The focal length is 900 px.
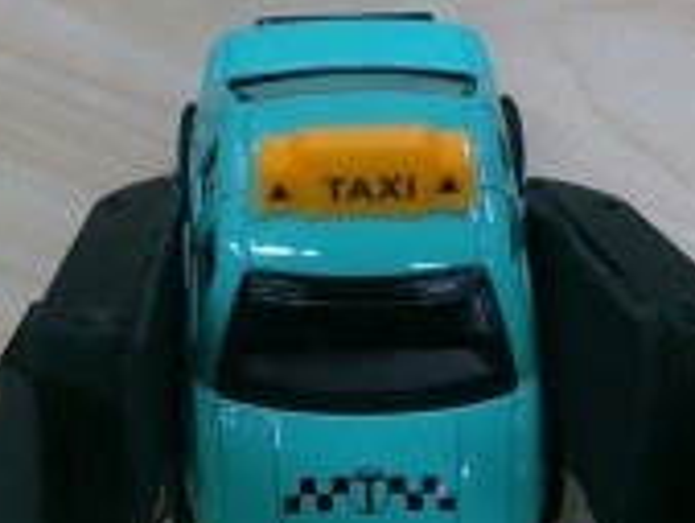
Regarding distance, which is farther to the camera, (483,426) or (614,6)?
(614,6)

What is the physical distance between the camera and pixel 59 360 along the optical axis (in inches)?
2.56

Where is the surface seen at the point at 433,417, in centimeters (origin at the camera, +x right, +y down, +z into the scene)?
(0.7, 1.3, 7.5)

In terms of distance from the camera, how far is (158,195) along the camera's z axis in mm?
86

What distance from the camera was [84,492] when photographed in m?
0.07

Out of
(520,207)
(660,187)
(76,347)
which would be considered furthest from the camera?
(660,187)

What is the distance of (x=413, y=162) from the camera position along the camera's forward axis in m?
0.07

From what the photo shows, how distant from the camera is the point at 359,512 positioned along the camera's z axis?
0.241ft

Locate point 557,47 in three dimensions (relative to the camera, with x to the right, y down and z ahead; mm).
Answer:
(31, -31, 132)

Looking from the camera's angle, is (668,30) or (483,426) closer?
(483,426)

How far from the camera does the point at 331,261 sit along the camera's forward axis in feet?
0.23

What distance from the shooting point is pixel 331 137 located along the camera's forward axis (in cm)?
6.9

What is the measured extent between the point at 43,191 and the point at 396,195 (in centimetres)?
6.8

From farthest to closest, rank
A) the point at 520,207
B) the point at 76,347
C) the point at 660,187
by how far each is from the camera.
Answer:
the point at 660,187 > the point at 520,207 > the point at 76,347

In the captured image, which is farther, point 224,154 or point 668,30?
point 668,30

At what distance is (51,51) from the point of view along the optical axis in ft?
0.42

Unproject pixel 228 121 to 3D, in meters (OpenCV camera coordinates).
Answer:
(-0.010, -0.012, 0.077)

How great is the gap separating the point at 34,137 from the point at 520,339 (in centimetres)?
8.0

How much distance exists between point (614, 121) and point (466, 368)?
6.5cm

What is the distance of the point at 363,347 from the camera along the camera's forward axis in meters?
0.07

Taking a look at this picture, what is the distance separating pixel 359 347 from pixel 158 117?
6.4cm

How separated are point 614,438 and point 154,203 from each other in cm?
4.5
